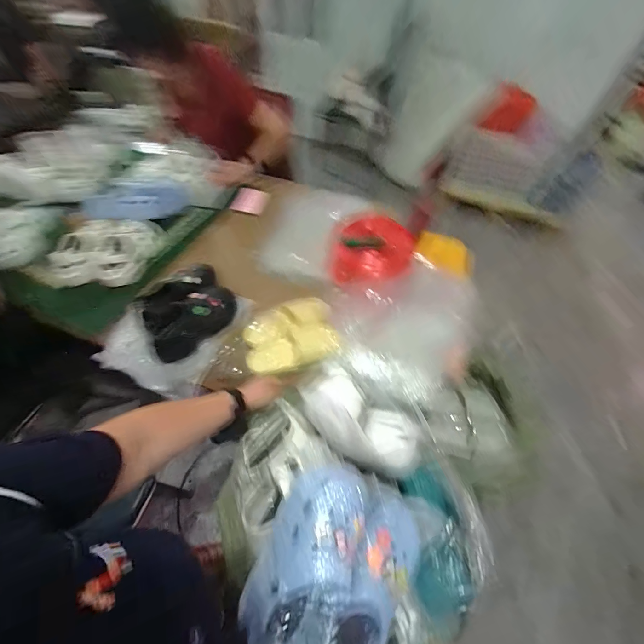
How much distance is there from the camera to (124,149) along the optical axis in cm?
128.7

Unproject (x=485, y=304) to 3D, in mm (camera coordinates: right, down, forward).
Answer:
(1264, -133, 2347)

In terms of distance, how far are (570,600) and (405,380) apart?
1042mm

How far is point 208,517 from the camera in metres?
1.16

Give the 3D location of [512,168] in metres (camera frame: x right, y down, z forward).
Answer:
(1.225, -0.989, 1.951)

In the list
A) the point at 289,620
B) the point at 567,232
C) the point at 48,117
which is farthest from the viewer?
the point at 567,232

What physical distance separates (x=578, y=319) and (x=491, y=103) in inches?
62.37

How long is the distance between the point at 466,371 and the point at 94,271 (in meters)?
1.26

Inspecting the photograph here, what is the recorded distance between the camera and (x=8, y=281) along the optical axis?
86.8 cm

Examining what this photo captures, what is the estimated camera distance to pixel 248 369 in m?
0.82

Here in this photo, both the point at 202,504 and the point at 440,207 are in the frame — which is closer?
the point at 202,504

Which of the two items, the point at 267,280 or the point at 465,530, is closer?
the point at 465,530

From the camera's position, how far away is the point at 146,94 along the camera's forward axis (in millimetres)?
1732

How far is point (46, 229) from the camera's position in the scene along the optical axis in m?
1.07

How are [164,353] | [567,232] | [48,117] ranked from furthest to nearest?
[567,232]
[48,117]
[164,353]

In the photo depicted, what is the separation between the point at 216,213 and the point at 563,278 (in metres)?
2.24

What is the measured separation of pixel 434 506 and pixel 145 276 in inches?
39.52

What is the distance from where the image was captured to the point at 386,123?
1986 mm

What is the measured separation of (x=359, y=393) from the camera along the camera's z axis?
0.55 m

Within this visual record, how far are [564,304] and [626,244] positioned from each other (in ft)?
1.49

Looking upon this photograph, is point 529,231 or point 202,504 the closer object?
point 202,504

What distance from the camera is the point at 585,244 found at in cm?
196.0

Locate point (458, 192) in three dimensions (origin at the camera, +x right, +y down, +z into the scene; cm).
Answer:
(96.6, -91.1, 214.2)
